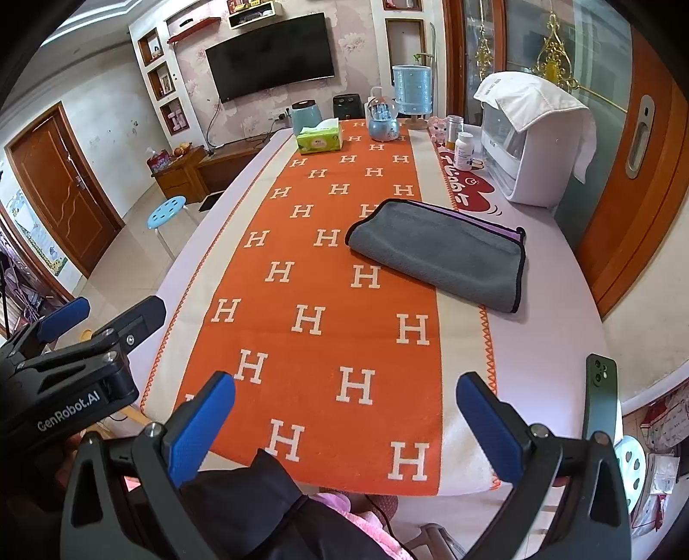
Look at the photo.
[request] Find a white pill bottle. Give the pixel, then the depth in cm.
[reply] (464, 151), 54.3 centimetres
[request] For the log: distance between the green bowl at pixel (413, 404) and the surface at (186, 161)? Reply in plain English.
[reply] I can't spot any green bowl.
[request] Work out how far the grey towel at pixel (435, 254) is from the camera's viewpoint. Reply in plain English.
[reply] Relative to the camera, the grey towel at pixel (435, 254) sits at a depth of 40.6 centimetres.
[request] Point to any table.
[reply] (556, 345)
